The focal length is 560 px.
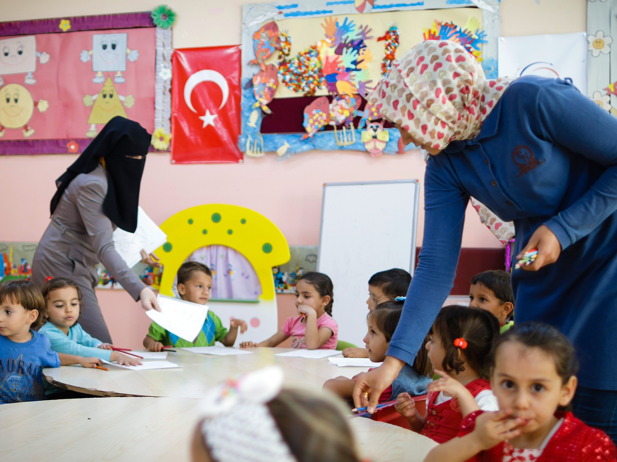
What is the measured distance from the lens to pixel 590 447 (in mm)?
904

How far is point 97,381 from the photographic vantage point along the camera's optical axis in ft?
5.62

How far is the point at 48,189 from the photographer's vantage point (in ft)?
13.9

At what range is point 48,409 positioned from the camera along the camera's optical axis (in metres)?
1.32

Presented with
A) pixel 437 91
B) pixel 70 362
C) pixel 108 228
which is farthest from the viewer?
pixel 108 228

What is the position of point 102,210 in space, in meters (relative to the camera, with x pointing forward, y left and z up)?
(2.57, 0.95, 0.10)

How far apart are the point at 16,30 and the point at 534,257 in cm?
451

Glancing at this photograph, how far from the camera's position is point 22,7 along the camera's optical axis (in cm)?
429

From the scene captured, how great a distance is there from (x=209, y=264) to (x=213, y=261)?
0.04m

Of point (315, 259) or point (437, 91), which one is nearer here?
point (437, 91)

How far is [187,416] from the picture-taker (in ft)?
4.19

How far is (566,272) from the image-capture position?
107 cm

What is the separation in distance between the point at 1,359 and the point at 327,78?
8.74ft

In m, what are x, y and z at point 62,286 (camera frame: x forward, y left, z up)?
(2.28, 1.01, -0.23)

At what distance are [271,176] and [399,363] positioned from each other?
9.49ft

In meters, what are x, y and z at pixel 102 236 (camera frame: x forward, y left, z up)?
(2.51, 0.93, -0.02)

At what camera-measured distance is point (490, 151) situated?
45.5 inches

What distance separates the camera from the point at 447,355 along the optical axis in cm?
148

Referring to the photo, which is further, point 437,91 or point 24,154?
point 24,154

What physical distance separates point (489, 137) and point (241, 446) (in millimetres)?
870

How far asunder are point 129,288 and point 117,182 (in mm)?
559

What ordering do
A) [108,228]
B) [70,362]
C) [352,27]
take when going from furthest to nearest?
[352,27] > [108,228] > [70,362]

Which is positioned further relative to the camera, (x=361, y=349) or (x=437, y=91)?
(x=361, y=349)
